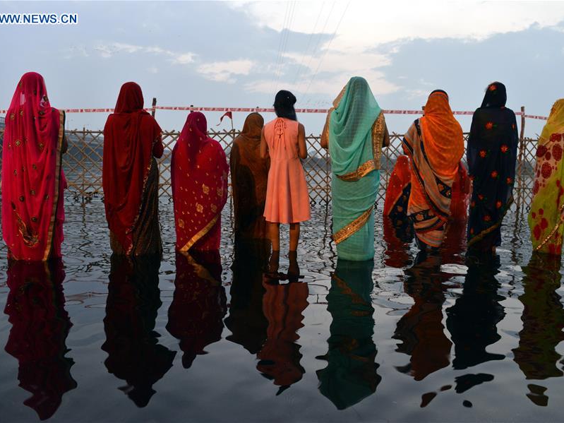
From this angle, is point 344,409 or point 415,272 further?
point 415,272

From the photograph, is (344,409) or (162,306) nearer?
(344,409)

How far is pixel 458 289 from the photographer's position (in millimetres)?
3392

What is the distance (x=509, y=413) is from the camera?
1786mm

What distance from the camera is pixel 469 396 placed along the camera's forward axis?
190 cm

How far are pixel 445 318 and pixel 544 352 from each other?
1.80 feet

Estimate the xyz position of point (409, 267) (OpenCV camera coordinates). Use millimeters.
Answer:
(1007, 440, 4088)

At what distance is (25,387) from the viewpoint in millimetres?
1924

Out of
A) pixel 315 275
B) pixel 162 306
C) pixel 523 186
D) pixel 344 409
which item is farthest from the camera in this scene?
pixel 523 186

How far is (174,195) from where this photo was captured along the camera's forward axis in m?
4.51

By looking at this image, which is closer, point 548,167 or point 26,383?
point 26,383

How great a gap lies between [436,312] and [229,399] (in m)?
1.46

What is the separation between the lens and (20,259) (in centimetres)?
403

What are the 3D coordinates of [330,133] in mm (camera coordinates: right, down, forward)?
(382, -619, 4135)

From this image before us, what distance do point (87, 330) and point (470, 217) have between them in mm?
3445

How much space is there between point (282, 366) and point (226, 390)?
0.29 m

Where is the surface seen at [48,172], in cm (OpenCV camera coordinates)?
(-176, -29, 392)

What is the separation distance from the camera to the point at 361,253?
4145 millimetres

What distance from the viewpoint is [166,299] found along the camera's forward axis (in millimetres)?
3086

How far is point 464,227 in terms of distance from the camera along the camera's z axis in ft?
21.3

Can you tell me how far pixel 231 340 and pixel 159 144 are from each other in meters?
2.29

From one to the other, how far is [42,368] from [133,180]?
2.22 m

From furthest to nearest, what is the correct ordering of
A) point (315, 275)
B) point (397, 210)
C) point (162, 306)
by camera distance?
point (397, 210)
point (315, 275)
point (162, 306)
